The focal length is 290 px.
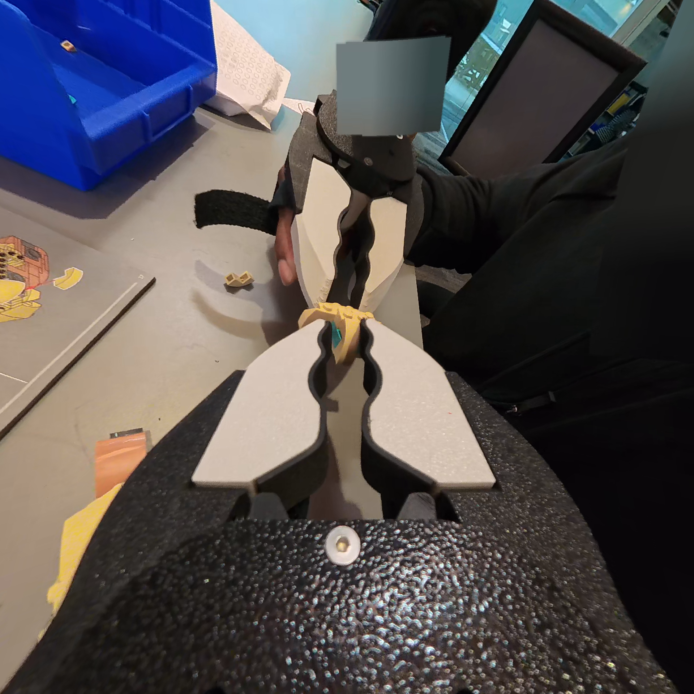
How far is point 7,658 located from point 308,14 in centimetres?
153.0

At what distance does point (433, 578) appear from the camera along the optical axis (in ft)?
0.15

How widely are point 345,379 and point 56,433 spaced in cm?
17.1

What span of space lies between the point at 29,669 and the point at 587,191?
1.270 ft

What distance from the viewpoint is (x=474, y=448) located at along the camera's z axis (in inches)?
2.75

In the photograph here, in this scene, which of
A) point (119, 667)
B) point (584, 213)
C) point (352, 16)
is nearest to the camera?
point (119, 667)

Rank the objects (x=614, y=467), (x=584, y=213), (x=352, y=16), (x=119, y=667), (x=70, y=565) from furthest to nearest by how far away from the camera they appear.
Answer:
1. (x=352, y=16)
2. (x=584, y=213)
3. (x=614, y=467)
4. (x=70, y=565)
5. (x=119, y=667)

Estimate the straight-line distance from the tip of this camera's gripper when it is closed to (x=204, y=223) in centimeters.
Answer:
12.6

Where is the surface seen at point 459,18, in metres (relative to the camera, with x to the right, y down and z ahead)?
(0.052, -0.151, 0.134)

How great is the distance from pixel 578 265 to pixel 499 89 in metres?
0.67

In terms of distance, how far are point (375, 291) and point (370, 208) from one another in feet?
0.18

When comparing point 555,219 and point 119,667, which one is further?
point 555,219

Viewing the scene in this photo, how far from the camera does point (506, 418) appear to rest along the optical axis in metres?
0.23

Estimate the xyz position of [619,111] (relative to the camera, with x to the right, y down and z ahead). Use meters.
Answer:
(3.083, -2.666, 3.292)

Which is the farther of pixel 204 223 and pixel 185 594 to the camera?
pixel 204 223

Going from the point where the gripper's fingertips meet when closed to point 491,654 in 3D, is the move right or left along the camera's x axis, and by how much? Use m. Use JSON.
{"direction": "right", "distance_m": 0.020}

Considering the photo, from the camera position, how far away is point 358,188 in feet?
0.65

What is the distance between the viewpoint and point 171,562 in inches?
1.84

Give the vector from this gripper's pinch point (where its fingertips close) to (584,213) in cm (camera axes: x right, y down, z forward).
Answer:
(20.9, -10.6, 11.3)

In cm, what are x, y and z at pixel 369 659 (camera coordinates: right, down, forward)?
(0.3, 4.1, 3.8)

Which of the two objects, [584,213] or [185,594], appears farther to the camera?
[584,213]

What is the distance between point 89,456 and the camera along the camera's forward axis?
0.15 metres

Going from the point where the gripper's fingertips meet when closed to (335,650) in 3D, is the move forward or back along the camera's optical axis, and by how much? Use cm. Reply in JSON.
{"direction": "back", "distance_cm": 10.4}

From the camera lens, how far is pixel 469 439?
2.84 inches

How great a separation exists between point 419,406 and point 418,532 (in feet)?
0.12

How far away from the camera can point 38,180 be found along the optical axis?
0.21m

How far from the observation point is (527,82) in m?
0.61
